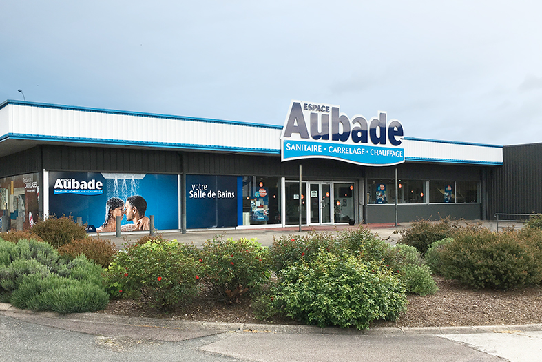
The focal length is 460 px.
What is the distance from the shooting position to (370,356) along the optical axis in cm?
530

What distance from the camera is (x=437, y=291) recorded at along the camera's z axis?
8352 millimetres

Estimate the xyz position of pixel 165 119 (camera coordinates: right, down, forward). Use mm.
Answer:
(-4218, -2454, 18422)

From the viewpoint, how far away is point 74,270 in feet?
26.5

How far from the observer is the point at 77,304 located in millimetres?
6918

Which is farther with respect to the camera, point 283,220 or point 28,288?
point 283,220

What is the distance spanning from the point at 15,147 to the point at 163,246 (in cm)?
1342

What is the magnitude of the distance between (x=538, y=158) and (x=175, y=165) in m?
22.1

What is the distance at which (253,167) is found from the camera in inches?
876

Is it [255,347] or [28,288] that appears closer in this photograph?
[255,347]

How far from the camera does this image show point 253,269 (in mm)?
7184

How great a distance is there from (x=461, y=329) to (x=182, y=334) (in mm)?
3816

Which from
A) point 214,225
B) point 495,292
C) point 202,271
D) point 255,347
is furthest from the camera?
point 214,225

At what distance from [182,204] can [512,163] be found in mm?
21880

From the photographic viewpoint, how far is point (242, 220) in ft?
72.1

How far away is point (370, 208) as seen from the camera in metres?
26.4

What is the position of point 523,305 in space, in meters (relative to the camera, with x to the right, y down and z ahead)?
(4.12, 2.04, 7.52)

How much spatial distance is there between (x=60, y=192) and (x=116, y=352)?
13817 mm

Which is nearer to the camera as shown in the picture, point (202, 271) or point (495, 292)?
point (202, 271)

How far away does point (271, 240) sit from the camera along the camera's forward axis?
17.1 m

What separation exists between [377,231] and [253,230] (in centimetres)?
573

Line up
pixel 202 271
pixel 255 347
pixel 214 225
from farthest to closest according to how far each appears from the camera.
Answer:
pixel 214 225
pixel 202 271
pixel 255 347

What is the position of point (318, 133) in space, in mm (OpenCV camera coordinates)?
(2277, -2277, 22047)
